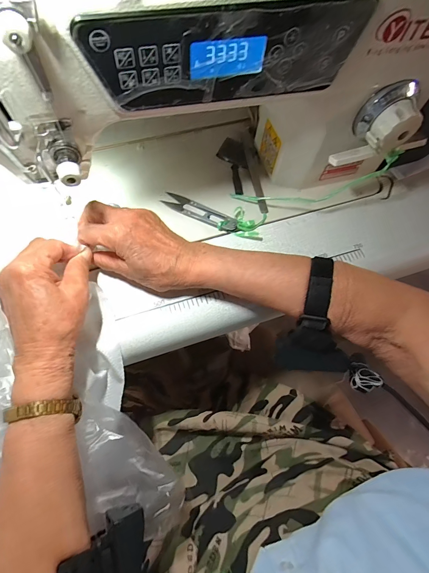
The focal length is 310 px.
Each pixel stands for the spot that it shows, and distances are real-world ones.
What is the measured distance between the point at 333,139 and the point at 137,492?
0.420 metres

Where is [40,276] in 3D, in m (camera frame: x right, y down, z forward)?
(-0.142, -0.008, 0.249)

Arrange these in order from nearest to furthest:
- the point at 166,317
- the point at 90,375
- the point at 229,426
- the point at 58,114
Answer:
the point at 58,114 → the point at 90,375 → the point at 166,317 → the point at 229,426

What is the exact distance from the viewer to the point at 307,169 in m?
0.371

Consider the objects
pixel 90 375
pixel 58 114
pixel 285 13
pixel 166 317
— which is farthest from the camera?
pixel 166 317

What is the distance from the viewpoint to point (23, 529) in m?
0.205

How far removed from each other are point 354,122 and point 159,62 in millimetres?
211

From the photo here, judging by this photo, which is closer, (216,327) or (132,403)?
(216,327)

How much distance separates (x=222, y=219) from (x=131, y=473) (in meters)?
0.296

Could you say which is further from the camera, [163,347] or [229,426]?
[229,426]

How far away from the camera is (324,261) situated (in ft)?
0.995

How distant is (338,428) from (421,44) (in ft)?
1.467

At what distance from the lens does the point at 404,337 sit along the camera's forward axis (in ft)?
0.841

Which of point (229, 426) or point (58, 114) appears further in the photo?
point (229, 426)

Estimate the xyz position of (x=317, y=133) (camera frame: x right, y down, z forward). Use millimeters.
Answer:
(109, -162, 324)

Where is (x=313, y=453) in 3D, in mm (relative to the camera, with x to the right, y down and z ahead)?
(130, 220, 403)

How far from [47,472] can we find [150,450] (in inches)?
4.20

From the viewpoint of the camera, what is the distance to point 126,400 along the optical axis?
1.698 feet

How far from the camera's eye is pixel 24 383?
239mm

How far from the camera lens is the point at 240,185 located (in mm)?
395

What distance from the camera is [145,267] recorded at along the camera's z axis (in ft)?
0.978

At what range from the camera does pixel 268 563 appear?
0.839ft

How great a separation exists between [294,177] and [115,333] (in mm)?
284
